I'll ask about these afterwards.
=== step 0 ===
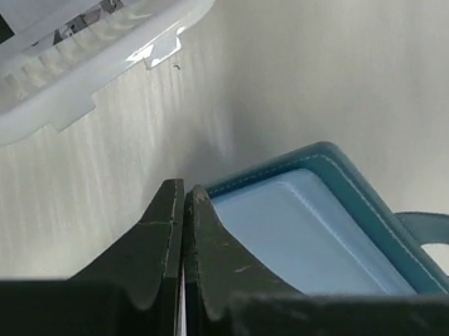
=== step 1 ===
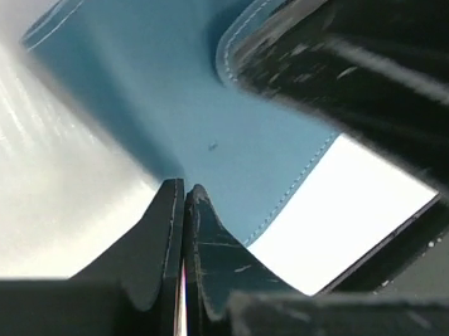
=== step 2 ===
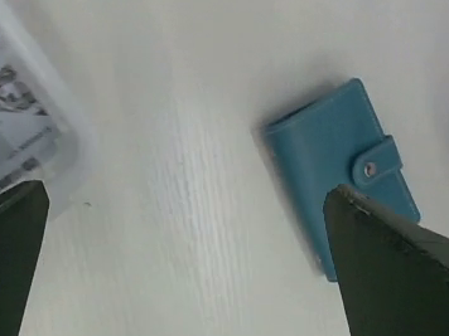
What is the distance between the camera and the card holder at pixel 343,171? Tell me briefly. Depth: 302 mm.
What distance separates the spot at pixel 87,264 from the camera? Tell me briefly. 258 mm.
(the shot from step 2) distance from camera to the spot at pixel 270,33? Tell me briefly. About 301 mm from the camera.
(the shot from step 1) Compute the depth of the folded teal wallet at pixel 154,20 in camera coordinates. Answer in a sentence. The folded teal wallet at pixel 154,20 sits about 144 mm away.
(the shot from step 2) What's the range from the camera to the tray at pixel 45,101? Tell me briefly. About 246 mm.
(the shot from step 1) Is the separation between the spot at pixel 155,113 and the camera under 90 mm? No
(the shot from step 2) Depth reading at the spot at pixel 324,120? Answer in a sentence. Its depth is about 295 mm.
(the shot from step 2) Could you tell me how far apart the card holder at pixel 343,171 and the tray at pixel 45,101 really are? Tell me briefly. Straight line: 176 mm.
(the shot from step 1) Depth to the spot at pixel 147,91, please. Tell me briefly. Approximately 148 mm.
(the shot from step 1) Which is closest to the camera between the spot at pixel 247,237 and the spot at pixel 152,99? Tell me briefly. The spot at pixel 152,99.
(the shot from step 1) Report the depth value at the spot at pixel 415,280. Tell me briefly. Depth: 257 mm.
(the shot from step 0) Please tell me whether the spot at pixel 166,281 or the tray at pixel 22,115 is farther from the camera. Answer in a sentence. I think the tray at pixel 22,115.
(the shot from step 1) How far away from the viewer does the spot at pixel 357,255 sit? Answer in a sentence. It's roughly 234 mm from the lens.
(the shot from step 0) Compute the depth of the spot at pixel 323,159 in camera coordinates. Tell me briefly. About 166 mm.
